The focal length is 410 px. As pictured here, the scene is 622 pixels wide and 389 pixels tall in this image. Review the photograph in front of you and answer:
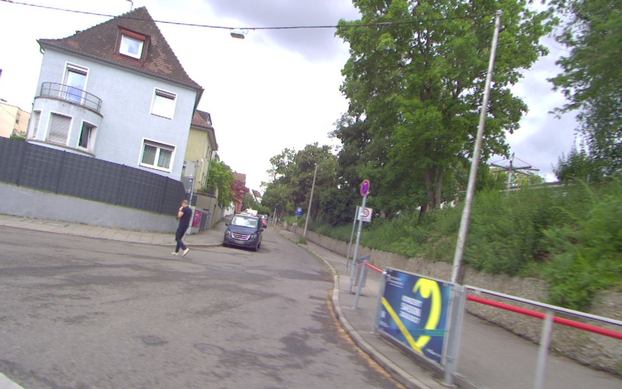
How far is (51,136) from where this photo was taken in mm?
20292

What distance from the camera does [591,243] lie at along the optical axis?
28.7ft

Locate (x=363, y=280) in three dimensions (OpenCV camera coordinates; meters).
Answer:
(2.03, 3.23, 16.01)

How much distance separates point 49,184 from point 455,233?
16.7 metres

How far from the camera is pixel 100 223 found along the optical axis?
1784cm

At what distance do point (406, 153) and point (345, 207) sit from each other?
61.0ft

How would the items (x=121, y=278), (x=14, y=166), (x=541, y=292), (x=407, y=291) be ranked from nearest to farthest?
1. (x=407, y=291)
2. (x=121, y=278)
3. (x=541, y=292)
4. (x=14, y=166)

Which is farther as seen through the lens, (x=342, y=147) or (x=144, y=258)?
(x=342, y=147)

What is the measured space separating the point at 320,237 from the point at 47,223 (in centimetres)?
3293

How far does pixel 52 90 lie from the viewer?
2164cm

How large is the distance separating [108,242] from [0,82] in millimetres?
47804

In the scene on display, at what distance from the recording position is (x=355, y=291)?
41.2ft

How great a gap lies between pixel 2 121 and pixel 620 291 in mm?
86920

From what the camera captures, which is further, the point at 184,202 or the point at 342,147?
the point at 342,147

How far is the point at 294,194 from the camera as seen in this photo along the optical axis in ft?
172

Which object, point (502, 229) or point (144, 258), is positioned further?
point (502, 229)

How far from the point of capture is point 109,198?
18159 millimetres

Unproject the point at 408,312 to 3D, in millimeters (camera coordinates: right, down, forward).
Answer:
(1401, 1651, 5955)

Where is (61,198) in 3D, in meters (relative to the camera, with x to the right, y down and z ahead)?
(-10.83, 0.16, 17.33)

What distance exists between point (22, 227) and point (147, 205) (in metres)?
5.89

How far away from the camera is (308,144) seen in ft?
177

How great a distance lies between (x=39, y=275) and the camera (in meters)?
6.79

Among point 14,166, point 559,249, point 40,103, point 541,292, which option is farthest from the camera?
point 40,103
